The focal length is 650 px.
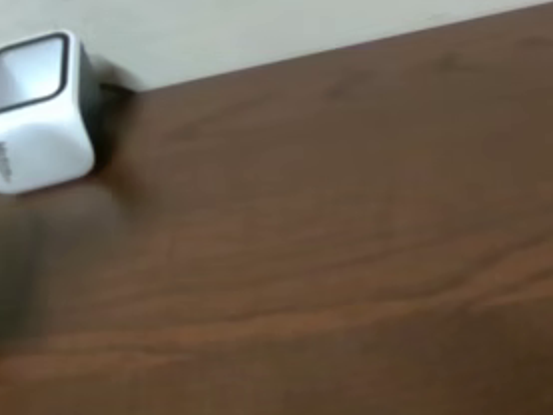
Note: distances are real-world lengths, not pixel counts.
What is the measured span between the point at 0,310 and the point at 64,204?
0.107 meters

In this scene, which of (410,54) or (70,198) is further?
(410,54)

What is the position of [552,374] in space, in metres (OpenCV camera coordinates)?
(0.117, 0.071, 0.278)

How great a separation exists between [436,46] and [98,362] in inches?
14.99

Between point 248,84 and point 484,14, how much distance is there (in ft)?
0.735

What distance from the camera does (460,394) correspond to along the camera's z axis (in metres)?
0.281

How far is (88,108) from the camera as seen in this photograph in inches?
20.30

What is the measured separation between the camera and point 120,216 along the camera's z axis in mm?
460

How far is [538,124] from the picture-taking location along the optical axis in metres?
0.426

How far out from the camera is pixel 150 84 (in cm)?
61.4

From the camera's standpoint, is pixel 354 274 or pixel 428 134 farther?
pixel 428 134

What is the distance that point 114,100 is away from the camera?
0.627 meters

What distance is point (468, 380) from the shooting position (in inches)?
11.25

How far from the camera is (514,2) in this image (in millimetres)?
561

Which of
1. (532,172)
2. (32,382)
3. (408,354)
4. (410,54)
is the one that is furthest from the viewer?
(410,54)

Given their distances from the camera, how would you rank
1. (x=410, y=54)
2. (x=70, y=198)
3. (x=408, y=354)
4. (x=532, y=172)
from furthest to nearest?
(x=410, y=54) > (x=70, y=198) > (x=532, y=172) > (x=408, y=354)

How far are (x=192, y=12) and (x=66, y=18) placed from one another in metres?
0.114

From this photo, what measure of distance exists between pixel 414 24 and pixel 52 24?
0.328 m

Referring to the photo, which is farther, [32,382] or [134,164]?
[134,164]

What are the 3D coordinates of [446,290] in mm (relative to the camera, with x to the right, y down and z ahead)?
(86, 41, 329)

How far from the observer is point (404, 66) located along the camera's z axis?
1.775ft

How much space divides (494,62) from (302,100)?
15.9 cm

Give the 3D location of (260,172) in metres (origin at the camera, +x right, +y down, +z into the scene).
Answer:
(-0.011, -0.025, 0.461)
